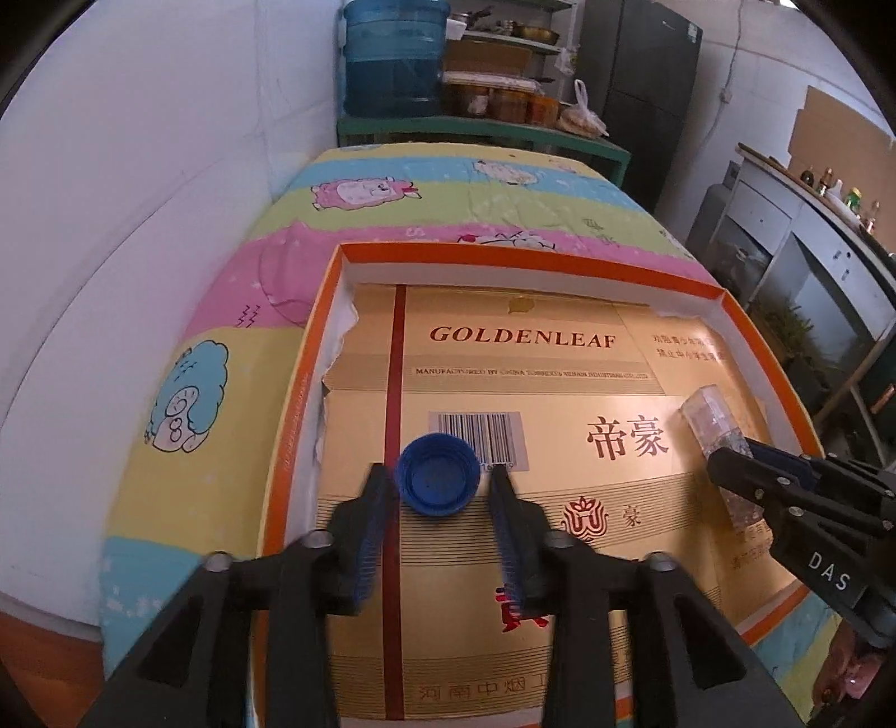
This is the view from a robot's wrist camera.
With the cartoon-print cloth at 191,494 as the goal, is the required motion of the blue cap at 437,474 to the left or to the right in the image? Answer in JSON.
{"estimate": "left"}

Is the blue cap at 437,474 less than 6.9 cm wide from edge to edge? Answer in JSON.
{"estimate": true}

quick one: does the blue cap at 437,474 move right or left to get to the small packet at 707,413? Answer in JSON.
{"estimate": "right"}

